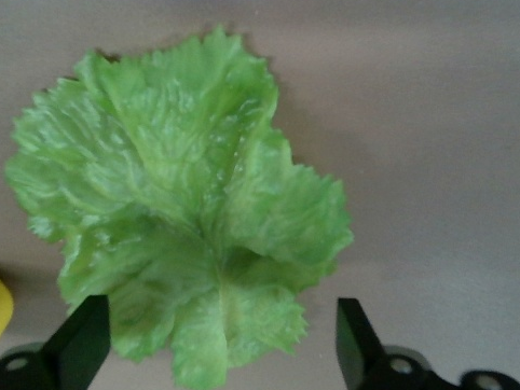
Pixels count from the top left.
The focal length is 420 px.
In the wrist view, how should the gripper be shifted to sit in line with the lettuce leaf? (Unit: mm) left by 17 and up by 42
